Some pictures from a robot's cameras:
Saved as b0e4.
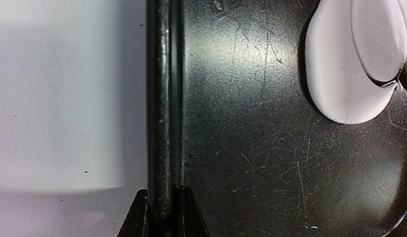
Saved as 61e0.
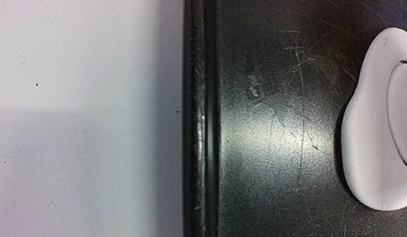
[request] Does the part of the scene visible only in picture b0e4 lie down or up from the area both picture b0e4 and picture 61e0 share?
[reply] Down
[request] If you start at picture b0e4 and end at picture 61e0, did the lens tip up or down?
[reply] Up
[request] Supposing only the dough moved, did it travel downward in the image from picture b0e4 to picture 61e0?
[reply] Yes
